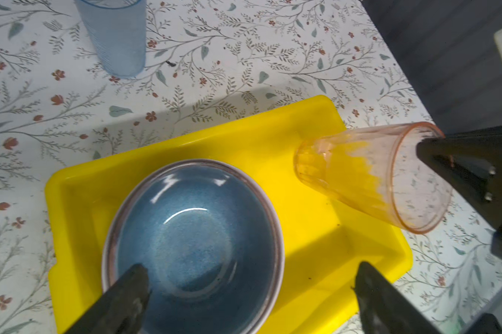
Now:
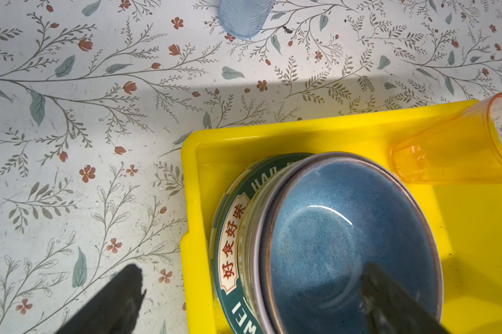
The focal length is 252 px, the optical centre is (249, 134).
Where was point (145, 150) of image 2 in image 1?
[31, 200]
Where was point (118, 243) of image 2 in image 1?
[7, 299]
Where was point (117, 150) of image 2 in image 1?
[0, 206]
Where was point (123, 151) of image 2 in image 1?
[7, 206]
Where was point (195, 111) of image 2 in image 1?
[84, 152]
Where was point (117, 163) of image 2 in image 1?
[0, 219]
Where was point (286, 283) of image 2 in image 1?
[163, 285]
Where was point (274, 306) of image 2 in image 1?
hidden
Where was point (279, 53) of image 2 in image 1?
[165, 85]
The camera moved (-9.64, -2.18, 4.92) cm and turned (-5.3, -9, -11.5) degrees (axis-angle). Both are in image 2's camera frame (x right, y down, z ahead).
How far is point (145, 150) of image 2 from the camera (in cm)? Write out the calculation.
Same point in image 1: (31, 200)
Lens distortion: small
Corrected for the turn = (31, 200) rotated by (5.3, 9, 11.5) degrees = (89, 134)
Disparity in x = 89 - 145 = -56 px
Pixels from centre = 89 - 249 = -160 px
Depth = (focal length * move right - pixels from centre * move ahead) / disparity = (252 * (-9.64) - (-160) * 4.92) / (-56) = (-2429.28 - (-787.2)) / (-56) = -1642.08 / (-56) = 29.3 cm
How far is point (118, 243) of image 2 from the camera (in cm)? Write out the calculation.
Same point in image 1: (7, 299)
Lens distortion: small, but non-square pixels can throw off triangulation
Estimated depth ~ 26.8 cm
